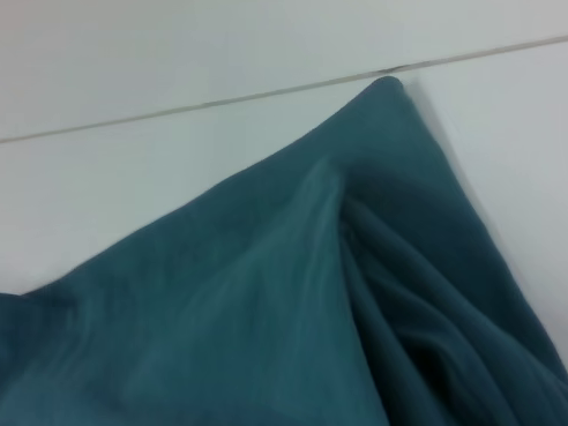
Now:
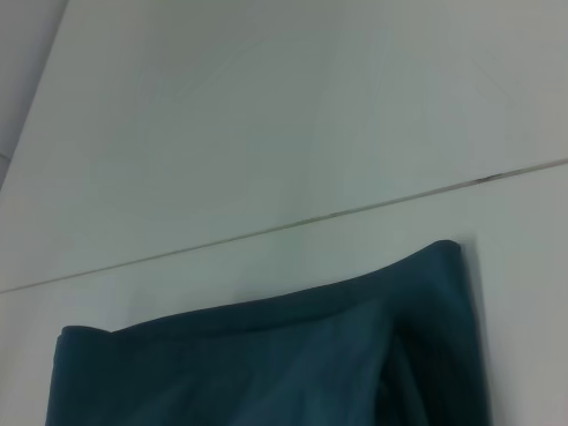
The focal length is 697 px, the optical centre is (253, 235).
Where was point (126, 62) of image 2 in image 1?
out of view
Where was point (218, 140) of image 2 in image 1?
[62, 9]
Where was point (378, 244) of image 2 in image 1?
[256, 142]
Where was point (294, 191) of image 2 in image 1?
[156, 75]
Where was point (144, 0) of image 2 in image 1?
out of view
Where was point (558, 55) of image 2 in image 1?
out of view
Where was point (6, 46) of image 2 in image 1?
out of view
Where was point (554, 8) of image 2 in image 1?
out of view
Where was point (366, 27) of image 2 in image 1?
out of view
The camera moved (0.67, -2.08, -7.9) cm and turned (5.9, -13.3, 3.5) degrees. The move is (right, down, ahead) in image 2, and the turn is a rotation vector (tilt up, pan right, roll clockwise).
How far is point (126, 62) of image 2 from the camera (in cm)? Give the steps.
Same point in image 1: out of view, so can't triangulate
Depth by eye ≈ 85.5 cm
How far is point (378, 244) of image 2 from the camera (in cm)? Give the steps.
Same point in image 1: (256, 142)
Lens distortion: small
With the camera's turn undone = (256, 142) rotated by (-5.9, 13.3, -3.5) degrees = (417, 208)
Parallax in x = 417 - 378 = 39 px
Pixels from centre = 417 - 253 = 164 px
Depth = (focal length * move right - pixels from centre * move ahead) / parallax = (697 * 0.67 - 164 * (-7.9)) / 39 = (466.99 - (-1295.6)) / 39 = 1762.59 / 39 = 45.2 cm
